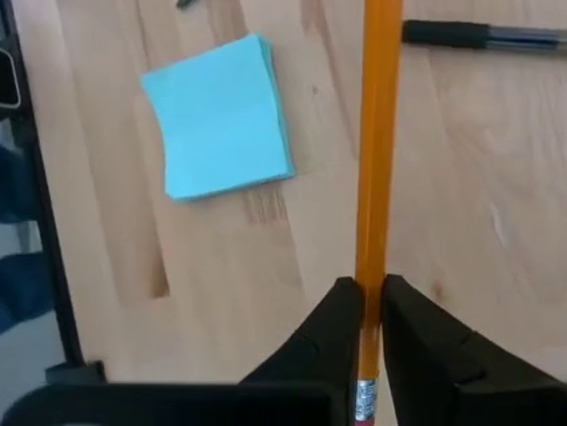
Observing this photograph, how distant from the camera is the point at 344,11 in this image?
8.81 inches

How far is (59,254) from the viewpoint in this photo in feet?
1.079

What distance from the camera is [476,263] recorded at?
0.654 feet

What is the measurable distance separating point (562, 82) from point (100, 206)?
28.4cm

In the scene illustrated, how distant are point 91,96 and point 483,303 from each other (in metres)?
0.279

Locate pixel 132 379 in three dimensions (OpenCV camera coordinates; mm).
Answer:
(-102, 114, 303)

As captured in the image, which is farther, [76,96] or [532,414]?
[76,96]

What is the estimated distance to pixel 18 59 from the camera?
332 millimetres

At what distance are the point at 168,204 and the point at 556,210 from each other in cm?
21.9

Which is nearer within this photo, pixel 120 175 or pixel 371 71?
pixel 371 71

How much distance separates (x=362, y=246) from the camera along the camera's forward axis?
97 millimetres

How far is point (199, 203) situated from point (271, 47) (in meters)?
0.101

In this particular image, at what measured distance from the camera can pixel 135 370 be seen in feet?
0.988

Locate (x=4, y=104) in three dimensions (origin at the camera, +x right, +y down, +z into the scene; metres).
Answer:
(-0.190, -0.074, 0.314)

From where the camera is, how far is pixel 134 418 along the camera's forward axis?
0.120 feet

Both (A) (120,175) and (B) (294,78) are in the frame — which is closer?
(B) (294,78)

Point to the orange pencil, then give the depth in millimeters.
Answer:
(374, 136), 88 millimeters

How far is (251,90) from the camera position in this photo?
23.7cm
